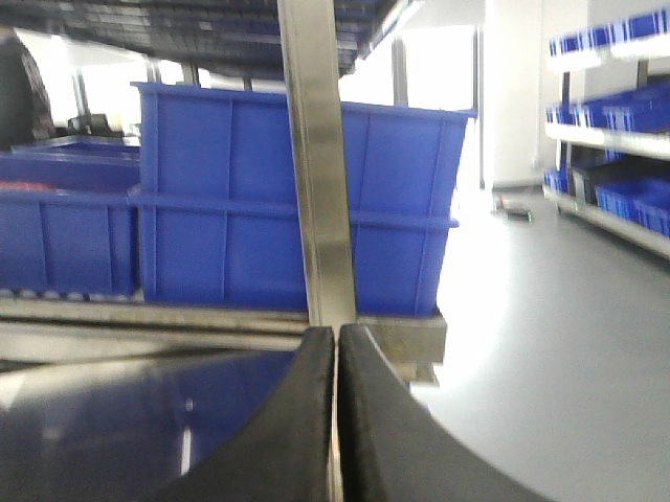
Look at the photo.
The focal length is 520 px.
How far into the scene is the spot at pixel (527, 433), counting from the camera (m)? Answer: 1.829 m.
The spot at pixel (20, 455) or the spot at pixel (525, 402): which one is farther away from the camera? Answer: The spot at pixel (525, 402).
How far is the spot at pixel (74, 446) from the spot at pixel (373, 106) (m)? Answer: 0.506 m.
